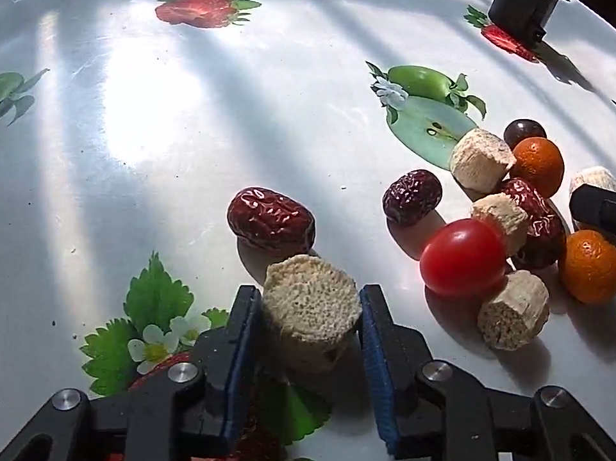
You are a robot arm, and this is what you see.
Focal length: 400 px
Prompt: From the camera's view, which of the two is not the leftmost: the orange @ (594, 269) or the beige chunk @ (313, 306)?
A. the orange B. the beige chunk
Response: A

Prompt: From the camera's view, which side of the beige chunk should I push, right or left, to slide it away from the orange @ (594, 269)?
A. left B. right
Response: B

